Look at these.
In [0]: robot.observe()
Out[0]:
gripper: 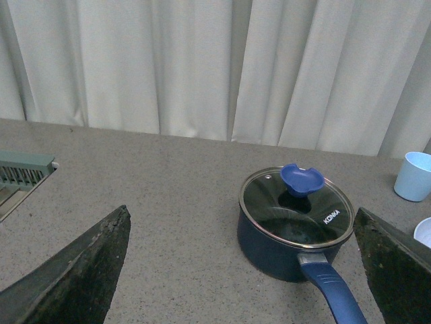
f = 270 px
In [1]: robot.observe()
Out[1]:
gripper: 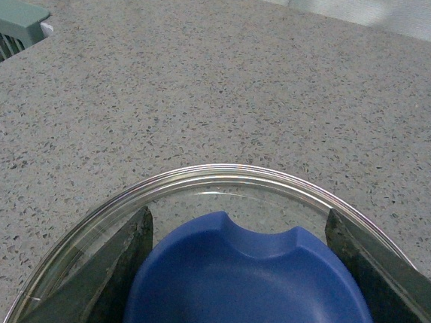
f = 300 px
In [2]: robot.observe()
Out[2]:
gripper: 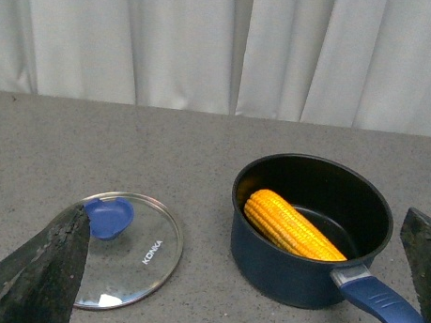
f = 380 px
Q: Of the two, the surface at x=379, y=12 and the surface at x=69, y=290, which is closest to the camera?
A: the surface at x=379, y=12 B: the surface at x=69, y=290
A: B
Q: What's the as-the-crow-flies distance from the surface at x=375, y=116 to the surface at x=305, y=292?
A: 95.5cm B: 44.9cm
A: B
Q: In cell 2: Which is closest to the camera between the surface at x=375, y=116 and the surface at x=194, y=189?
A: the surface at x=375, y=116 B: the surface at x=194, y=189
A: B
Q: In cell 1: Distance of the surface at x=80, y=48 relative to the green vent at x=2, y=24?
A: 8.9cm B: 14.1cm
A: A
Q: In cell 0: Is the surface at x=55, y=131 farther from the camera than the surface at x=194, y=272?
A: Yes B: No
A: A
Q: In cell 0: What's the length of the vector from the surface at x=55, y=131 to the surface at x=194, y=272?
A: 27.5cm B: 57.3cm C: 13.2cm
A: B
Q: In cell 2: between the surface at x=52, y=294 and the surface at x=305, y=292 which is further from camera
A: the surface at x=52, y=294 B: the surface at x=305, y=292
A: B
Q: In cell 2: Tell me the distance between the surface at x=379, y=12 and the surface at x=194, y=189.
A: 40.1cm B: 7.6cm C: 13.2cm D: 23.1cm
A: A
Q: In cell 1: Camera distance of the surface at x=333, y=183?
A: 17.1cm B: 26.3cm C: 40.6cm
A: A
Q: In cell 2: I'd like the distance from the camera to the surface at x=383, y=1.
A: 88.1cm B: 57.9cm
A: B
